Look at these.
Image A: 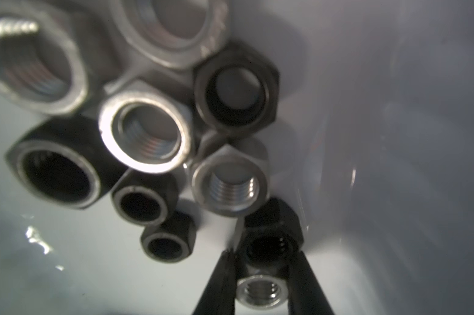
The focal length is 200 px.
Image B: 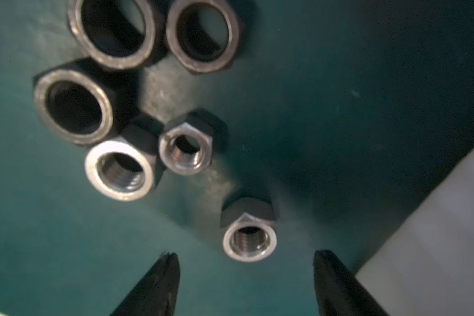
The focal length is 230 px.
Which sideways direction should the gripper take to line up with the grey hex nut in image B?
left
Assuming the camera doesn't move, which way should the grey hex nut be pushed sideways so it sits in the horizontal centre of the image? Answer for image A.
right
